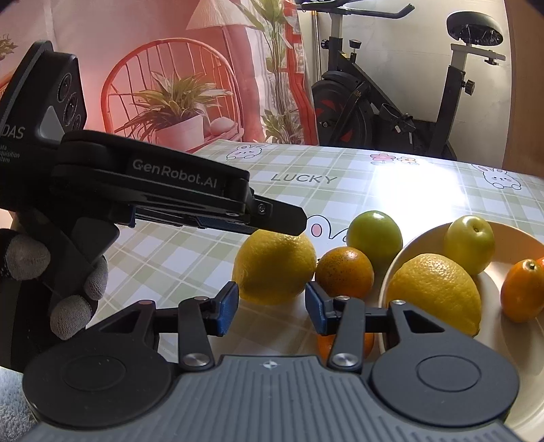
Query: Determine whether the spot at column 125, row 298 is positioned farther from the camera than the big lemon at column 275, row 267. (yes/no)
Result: Yes.
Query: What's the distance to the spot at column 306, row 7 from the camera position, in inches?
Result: Approx. 27.1 inches.
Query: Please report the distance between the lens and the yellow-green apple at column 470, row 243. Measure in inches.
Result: Approx. 5.4 inches.
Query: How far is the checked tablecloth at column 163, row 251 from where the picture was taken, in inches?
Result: Approx. 10.5 inches.
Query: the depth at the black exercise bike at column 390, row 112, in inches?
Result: Approx. 28.3 inches.
